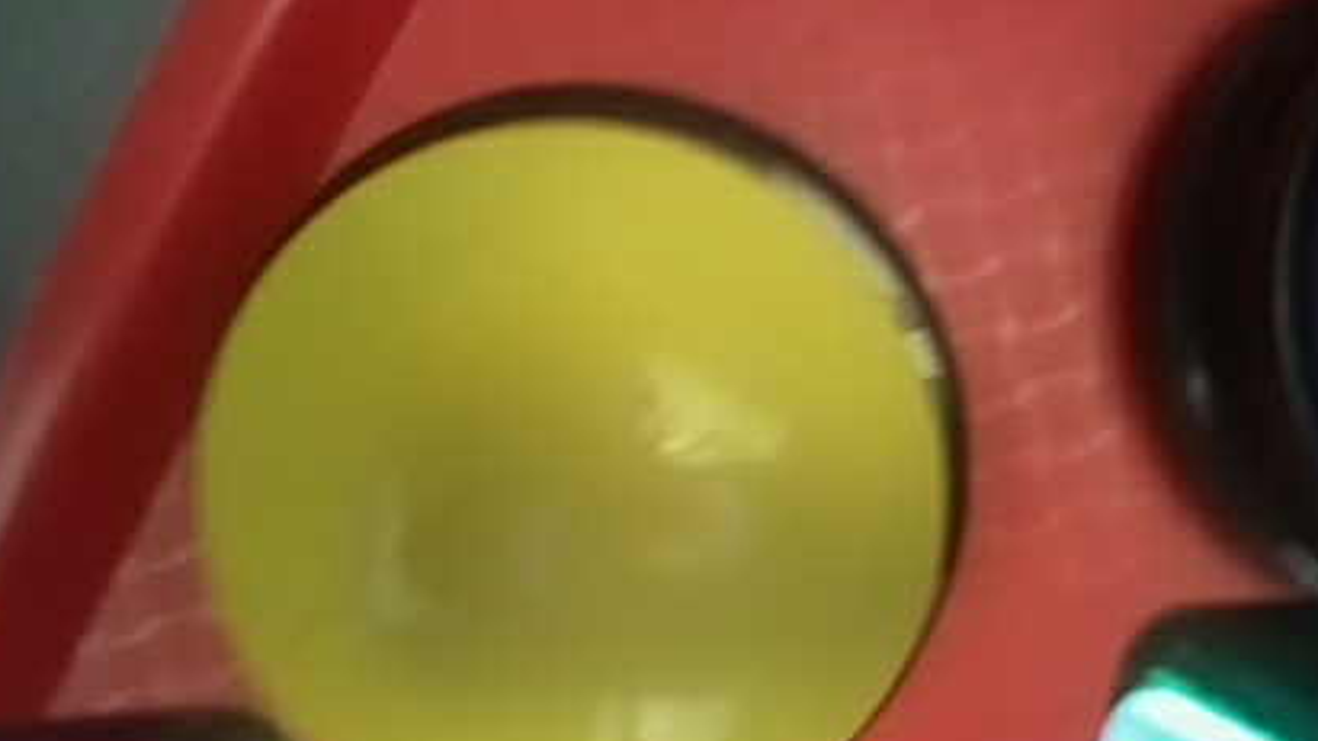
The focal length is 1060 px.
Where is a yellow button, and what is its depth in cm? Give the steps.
Location: (578, 482)
Edges: (236, 640), (906, 339)
Apparent size = √((906 - 236)² + (640 - 339)²) = 735 px
Actual size ≈ 7.0 cm
Distance = focal length × actual size / apparent size = 1060 × 7.0 / 735 = 10.1 cm
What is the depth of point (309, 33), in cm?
11.6
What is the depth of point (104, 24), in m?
0.129
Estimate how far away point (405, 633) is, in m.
0.100
